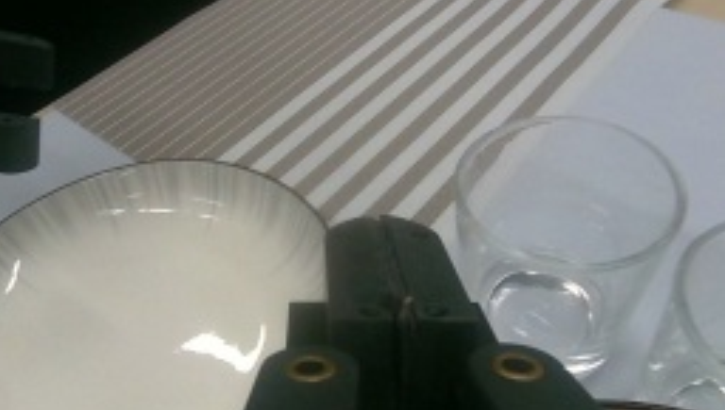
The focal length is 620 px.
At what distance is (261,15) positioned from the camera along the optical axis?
48.7 centimetres

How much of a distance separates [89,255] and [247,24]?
257mm

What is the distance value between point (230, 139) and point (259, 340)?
158mm

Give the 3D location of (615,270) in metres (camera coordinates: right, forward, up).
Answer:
(0.075, 0.188, -0.020)

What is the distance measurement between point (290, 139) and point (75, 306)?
6.23 inches

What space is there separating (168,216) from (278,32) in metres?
0.218

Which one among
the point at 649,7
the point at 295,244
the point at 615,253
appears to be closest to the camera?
the point at 615,253

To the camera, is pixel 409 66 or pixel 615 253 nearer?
pixel 615 253

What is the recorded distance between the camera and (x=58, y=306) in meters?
0.275

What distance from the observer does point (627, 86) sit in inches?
14.95

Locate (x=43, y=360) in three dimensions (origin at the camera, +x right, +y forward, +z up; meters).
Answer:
(-0.141, 0.260, -0.069)

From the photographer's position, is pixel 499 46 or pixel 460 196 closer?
pixel 460 196

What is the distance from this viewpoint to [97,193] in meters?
0.291

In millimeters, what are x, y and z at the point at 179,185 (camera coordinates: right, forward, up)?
(-90, 297, 10)

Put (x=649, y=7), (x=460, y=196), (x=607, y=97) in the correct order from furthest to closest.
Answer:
(x=649, y=7) → (x=607, y=97) → (x=460, y=196)

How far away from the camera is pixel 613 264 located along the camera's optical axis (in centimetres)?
18.8

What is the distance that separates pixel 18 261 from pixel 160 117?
15.7 centimetres

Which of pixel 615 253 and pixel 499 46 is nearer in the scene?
pixel 615 253

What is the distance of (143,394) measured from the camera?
254 millimetres

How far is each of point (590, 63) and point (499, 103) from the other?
0.069m

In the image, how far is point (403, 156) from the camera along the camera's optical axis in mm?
354

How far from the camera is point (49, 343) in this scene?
0.265 meters

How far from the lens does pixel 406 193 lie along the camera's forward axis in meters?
0.333
